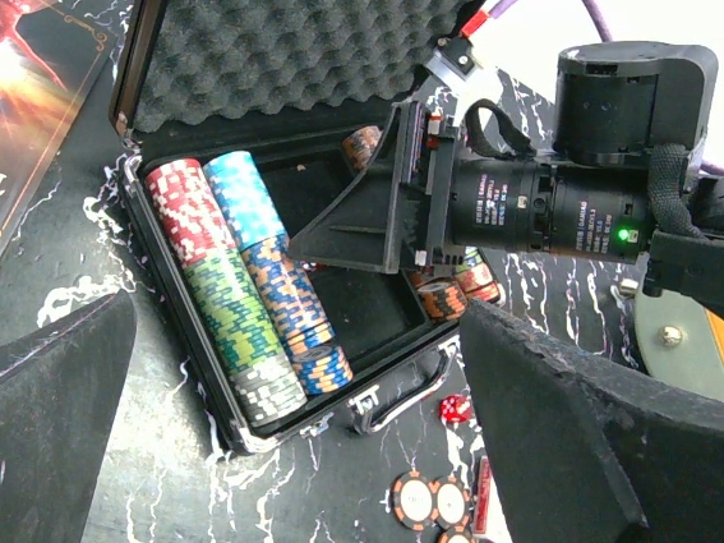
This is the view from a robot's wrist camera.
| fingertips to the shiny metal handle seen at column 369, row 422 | 280 millimeters |
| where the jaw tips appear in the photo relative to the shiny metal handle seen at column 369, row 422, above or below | above |
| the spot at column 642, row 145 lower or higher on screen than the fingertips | higher |
